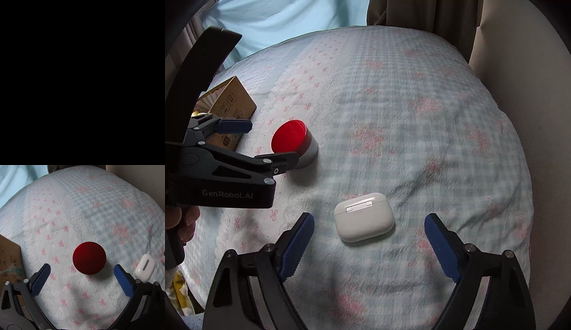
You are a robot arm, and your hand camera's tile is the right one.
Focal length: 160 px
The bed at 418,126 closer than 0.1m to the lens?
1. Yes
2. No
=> 2
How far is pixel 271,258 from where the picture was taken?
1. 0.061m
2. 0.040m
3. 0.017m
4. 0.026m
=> 1
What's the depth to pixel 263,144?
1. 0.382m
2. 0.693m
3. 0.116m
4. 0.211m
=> 4
